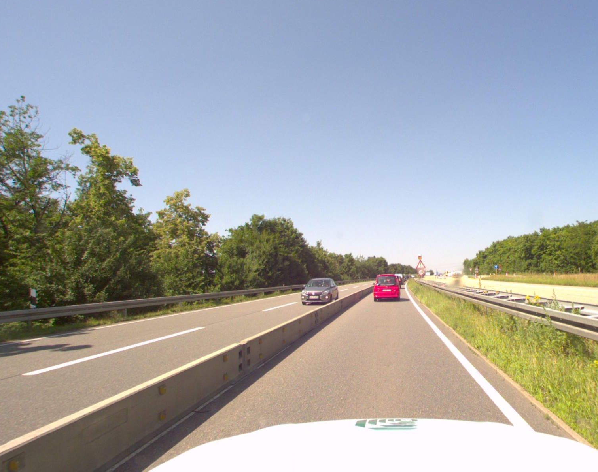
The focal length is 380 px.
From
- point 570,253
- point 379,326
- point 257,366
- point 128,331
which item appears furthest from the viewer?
point 570,253

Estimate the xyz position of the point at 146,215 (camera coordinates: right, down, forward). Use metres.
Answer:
(-12.50, -1.55, 36.81)

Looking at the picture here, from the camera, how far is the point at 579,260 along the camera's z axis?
59560 millimetres

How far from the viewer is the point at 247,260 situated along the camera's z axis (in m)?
40.9

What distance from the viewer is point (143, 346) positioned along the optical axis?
9.62m

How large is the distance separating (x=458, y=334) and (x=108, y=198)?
21215 mm

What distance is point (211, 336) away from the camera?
435 inches

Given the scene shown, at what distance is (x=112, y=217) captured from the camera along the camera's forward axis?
24.8 meters

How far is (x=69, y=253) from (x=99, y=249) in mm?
1290

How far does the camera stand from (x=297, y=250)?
187ft

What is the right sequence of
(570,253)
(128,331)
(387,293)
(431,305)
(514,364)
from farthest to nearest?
1. (570,253)
2. (387,293)
3. (431,305)
4. (128,331)
5. (514,364)

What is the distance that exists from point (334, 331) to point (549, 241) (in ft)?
246

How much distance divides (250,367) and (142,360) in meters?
2.75

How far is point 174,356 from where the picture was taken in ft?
27.0

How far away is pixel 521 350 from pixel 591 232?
240ft

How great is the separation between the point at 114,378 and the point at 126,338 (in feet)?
16.3

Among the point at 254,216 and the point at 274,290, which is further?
the point at 254,216

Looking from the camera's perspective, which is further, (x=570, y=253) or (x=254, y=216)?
(x=570, y=253)

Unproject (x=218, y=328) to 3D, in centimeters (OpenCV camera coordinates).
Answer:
(-238, 289, 1252)

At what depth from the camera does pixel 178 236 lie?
36332 millimetres

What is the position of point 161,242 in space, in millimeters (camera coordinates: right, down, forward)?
(-10481, 662, 33744)

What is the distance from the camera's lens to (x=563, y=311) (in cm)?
495

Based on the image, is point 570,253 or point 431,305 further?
point 570,253
